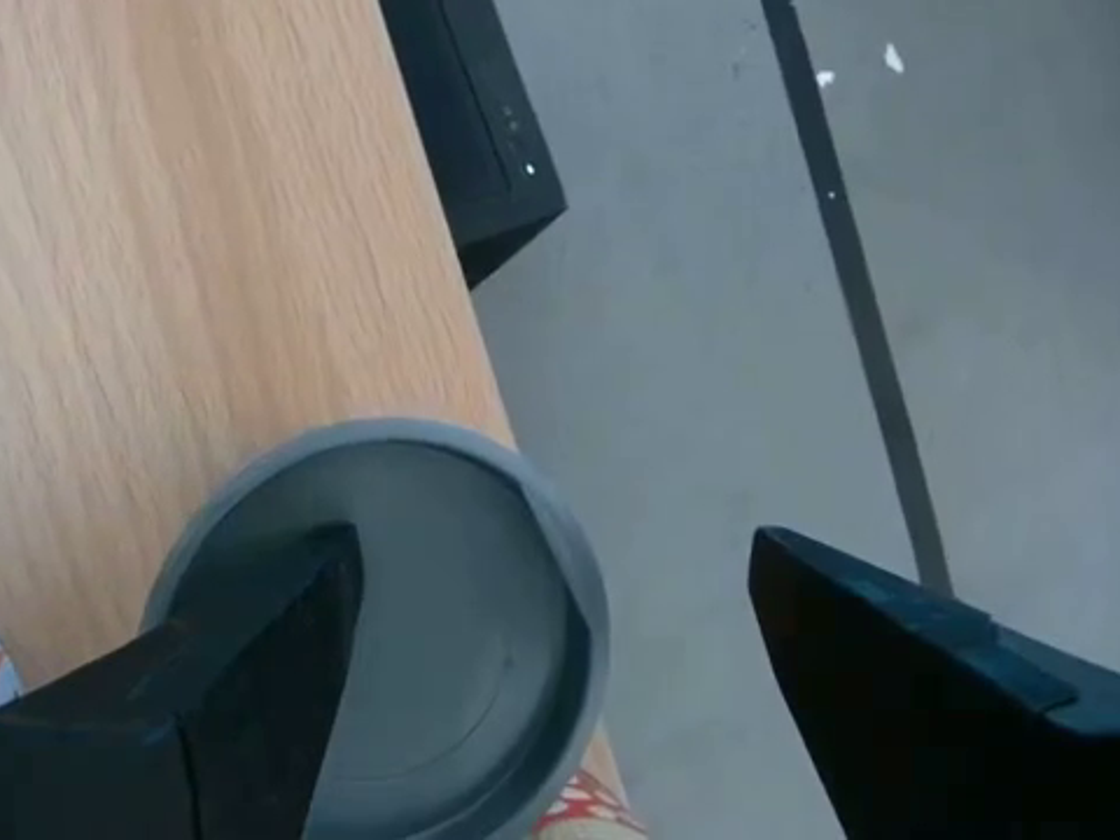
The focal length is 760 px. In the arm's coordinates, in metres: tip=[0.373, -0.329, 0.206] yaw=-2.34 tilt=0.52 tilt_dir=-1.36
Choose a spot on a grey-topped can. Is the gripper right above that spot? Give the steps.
Grey-topped can: pixel (395, 617)
Spot straight below the gripper: (554, 551)
Error right in the image ≈ -0.022 m
Error up in the image ≈ -0.010 m
Image right, in the arm's axes = (cos(yaw), sin(yaw)) = (cos(-2.34), sin(-2.34)) = (-0.696, -0.718)
Image up, in the arm's axes = (-sin(yaw), cos(yaw)) = (0.718, -0.696)
Move = error right × image right + error up × image up = -0.022 × (-0.696, -0.718) + (-0.010) × (0.718, -0.696) = (0.008, 0.023) m
Target = tip + move = (0.373, -0.329) + (0.008, 0.023) = (0.381, -0.306) m
Length of the move = √(0.008² + 0.023²) = 0.024 m
Lined up (within 0.02 m)? 0.024 ≥ 0.02, so no
